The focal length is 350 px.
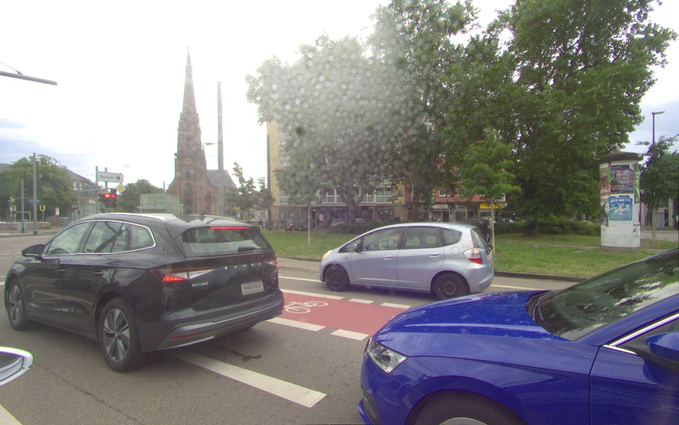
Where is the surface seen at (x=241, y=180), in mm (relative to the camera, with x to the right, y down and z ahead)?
(-8094, -3021, 28396)

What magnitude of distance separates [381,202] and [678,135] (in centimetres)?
3473

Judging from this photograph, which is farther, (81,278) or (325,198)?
(325,198)

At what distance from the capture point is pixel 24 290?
4868 mm

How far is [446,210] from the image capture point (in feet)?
169

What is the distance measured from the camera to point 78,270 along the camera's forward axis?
3.94 meters

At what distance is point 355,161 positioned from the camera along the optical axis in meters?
26.7

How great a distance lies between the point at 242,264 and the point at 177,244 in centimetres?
69

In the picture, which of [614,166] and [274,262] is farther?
[614,166]

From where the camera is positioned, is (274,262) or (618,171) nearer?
(274,262)

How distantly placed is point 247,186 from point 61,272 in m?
25.0

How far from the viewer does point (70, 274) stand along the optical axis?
4.13 meters

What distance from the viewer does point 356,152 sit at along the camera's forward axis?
31.8m

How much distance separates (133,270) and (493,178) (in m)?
12.6

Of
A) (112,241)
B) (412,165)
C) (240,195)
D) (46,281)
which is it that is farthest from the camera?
(412,165)

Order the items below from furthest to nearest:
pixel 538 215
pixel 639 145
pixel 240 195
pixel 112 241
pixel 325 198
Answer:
1. pixel 325 198
2. pixel 240 195
3. pixel 538 215
4. pixel 639 145
5. pixel 112 241

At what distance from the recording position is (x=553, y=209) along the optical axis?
24308 millimetres

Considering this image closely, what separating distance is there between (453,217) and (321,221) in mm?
19517

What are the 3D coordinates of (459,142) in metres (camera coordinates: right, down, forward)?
(7.65, -4.68, 22.16)

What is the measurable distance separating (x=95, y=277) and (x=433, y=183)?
106 ft

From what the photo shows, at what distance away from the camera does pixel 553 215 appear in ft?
87.9

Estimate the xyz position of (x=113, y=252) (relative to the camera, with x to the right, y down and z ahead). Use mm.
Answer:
(-2526, 360, 3873)

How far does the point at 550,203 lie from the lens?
975 inches
